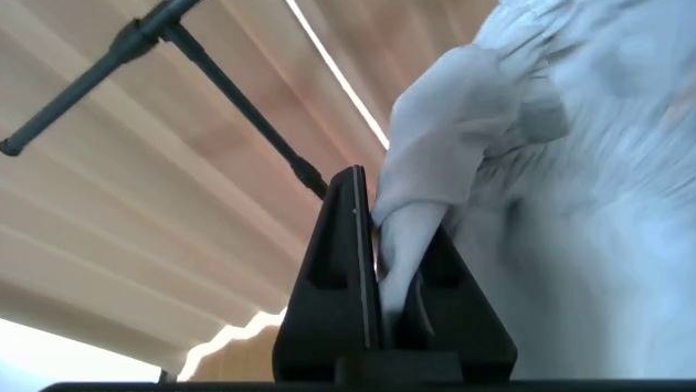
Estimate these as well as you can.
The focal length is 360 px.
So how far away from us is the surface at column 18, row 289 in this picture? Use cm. 115.4 centimetres
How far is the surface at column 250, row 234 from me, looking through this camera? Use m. 1.142 metres
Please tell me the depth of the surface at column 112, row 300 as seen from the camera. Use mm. 1271 millimetres
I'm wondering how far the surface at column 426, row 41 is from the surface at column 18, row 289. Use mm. 1455 millimetres
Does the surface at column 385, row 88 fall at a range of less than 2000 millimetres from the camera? yep
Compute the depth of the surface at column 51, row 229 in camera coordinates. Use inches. 39.2 inches
